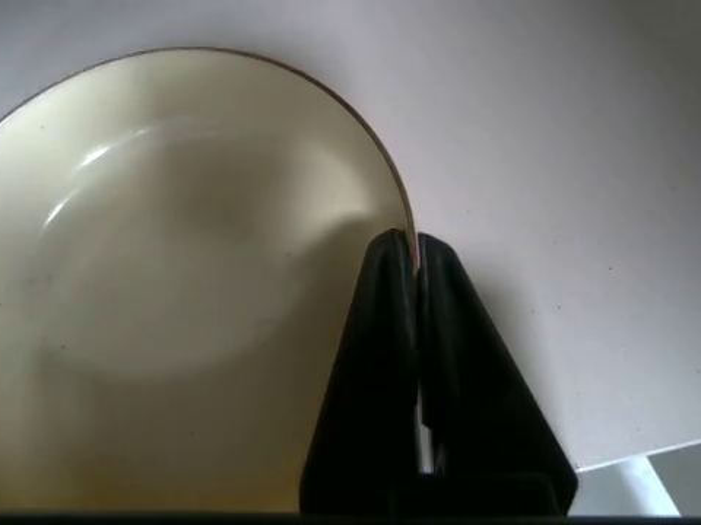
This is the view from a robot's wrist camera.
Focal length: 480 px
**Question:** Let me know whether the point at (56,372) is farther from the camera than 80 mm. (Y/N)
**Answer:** Y

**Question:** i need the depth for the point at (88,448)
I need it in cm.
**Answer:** about 16 cm

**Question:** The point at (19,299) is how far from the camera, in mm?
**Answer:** about 171 mm

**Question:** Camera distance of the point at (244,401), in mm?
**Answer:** about 160 mm

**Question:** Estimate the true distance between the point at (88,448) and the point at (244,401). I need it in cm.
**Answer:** about 5 cm

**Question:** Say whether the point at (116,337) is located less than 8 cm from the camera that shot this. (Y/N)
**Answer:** N

